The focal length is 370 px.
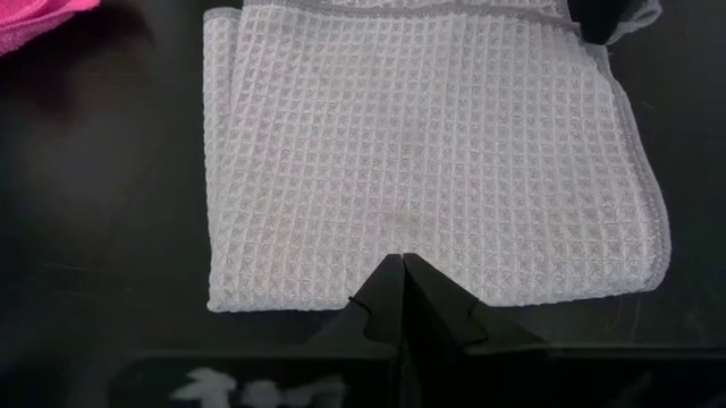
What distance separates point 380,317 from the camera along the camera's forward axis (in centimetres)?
6.6

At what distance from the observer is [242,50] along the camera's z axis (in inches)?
8.55

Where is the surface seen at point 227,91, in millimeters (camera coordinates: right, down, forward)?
(-79, -67, 211)

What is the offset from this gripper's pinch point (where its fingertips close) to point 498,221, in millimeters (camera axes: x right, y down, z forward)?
(53, -12, 64)

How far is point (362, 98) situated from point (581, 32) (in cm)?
12.4

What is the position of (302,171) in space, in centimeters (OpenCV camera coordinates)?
(-3.2, -1.9, 19.0)

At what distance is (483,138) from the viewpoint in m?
0.19

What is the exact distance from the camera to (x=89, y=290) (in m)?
0.19

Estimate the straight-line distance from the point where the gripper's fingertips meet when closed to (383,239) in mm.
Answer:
68

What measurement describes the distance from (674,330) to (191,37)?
0.968 feet

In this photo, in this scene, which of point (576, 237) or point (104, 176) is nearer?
point (576, 237)

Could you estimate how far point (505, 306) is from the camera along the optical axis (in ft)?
0.53

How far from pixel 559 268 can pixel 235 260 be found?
0.15 meters

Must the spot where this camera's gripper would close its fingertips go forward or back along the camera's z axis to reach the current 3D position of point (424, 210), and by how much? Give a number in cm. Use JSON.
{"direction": "forward", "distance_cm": 7.0}

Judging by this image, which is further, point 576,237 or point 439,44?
point 439,44

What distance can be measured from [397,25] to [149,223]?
0.579 feet

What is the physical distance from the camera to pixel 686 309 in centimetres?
15.6

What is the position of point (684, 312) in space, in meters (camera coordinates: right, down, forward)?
(0.137, 0.045, 0.156)

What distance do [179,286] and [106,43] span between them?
6.63 inches

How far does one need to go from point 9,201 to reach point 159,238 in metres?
0.10

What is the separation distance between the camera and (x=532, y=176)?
177 millimetres

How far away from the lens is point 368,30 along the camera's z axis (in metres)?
0.21

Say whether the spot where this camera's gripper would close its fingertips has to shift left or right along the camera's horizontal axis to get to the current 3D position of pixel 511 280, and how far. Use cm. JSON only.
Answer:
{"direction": "right", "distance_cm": 5.6}

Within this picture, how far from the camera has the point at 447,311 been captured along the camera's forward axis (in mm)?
69
